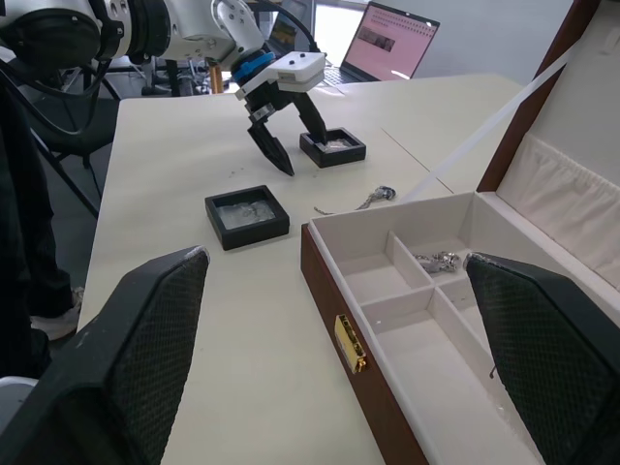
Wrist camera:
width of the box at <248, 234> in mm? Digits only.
71
